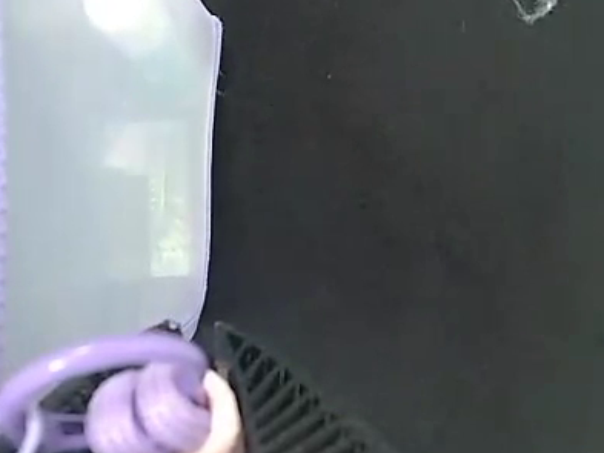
Say the depth of the surface at (383, 389).
[1] 109.2cm
[2] 58.5cm
[3] 31.3cm
[4] 204.0cm
3

the camera and the surface at (357, 195) less than 20cm apart?
[1] Yes
[2] No
2

Depth of the surface at (412, 39) from the viewer?
[1] 48.3cm
[2] 31.4cm
[3] 74.2cm
2

